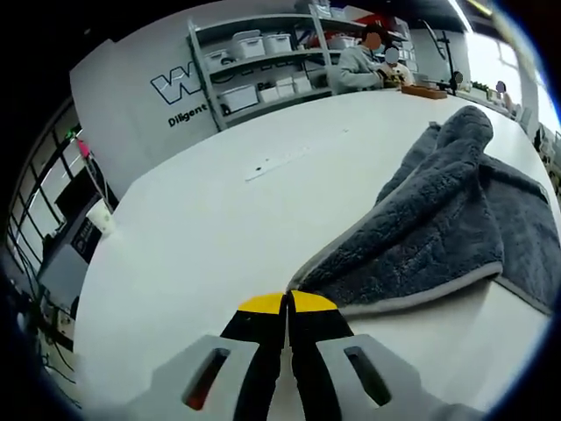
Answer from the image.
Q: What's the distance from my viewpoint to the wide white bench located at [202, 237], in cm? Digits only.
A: 22.3
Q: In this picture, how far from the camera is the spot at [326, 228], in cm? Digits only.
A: 18.5
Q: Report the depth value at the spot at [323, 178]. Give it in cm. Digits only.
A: 25.6
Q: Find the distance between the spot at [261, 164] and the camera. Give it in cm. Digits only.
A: 34.6
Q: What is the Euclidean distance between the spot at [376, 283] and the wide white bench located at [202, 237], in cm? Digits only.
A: 20.5
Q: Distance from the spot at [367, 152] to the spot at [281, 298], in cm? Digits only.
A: 28.4
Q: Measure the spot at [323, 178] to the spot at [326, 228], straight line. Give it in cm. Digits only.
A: 9.6
